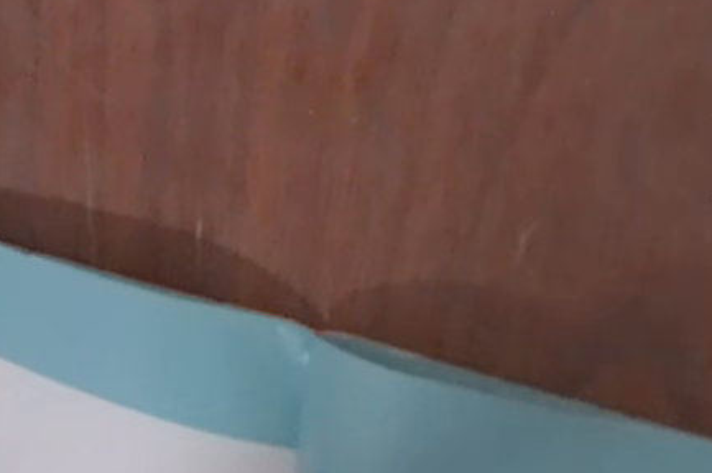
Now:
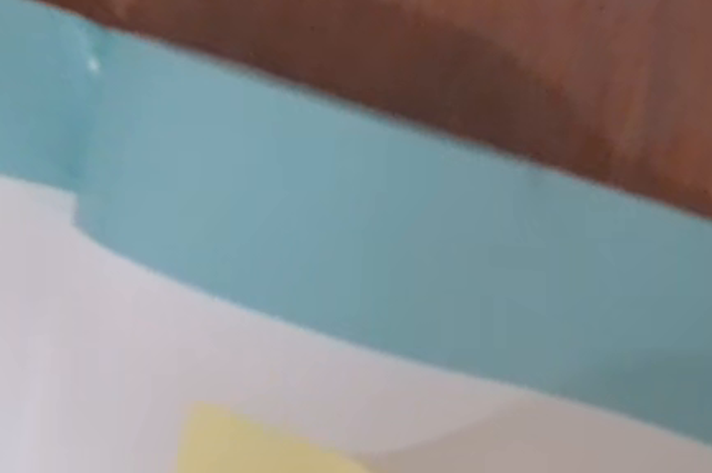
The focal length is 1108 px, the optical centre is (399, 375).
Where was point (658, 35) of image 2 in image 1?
out of view
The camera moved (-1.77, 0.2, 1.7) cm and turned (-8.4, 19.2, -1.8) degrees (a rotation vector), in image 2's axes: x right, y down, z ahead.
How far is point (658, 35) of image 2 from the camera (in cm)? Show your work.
Same point in image 1: out of view, so can't triangulate
Depth by eye: about 8.5 cm
